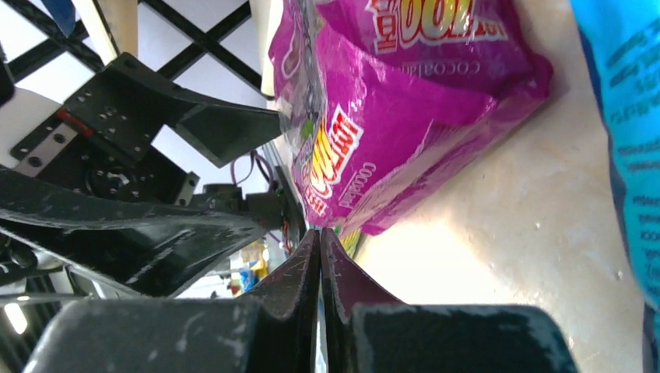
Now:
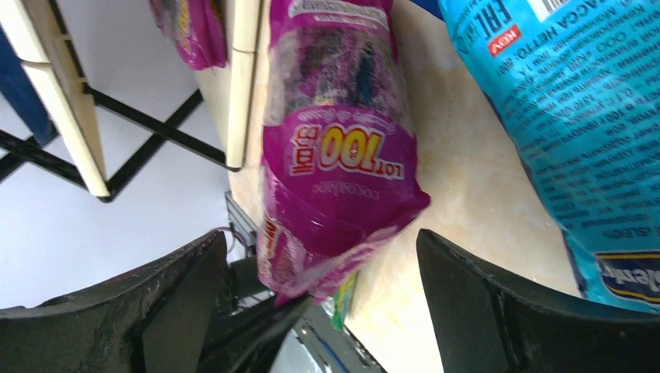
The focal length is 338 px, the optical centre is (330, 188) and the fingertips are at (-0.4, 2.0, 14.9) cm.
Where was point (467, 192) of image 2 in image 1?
[508, 189]
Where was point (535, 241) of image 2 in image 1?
[589, 289]
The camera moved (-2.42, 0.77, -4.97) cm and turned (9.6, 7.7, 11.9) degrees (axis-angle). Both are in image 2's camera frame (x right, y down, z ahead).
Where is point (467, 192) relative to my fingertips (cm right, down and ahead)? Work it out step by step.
Same point in image 1: (508, 189)
Lens distortion: small
Corrected for the turn = (508, 189) rotated by (-9.6, -7.7, -11.9) degrees = (457, 214)
Shift in y = 214 − 192 = 22 px
Pixels from centre = 214 − 188 = 26 px
Depth = (focal length × move down − pixels from centre × move ahead) / shift = (338 × 0.77 − 26 × (-4.97)) / 22 = (260.26 − (-129.22)) / 22 = 389.48 / 22 = 17.7 cm
Right of the camera = (x − centre x) × depth / focal length = (467 − 330) × 17.7 / 338 = 7.2 cm
Down from the camera = (y − centre y) × depth / focal length = (192 − 188) × 17.7 / 338 = 0.2 cm
From the fingertips = (right, down, depth) − fingertips = (7.2, 0.2, 17.7) − (-0.4, 2.0, 14.9) = (7.6, -1.8, 2.8) cm
Between the fingers? no
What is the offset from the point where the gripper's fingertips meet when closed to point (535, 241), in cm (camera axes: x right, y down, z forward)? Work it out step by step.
Same point in image 1: (589, 289)
Lens distortion: small
Corrected for the turn = (589, 289) rotated by (-9.6, -7.7, -11.9) degrees = (554, 291)
Shift in y = 291 − 241 = 50 px
Pixels from centre = 291 − 188 = 103 px
Depth = (focal length × move down − pixels from centre × move ahead) / shift = (338 × 0.77 − 103 × (-4.97)) / 50 = (260.26 − (-511.91)) / 50 = 772.17 / 50 = 15.4 cm
Right of the camera ≈ 9.5 cm
Down from the camera ≈ 2.4 cm
From the fingertips = (right, down, depth) − fingertips = (9.5, 2.4, 15.4) − (-0.4, 2.0, 14.9) = (9.9, 0.4, 0.5) cm
Between the fingers? no
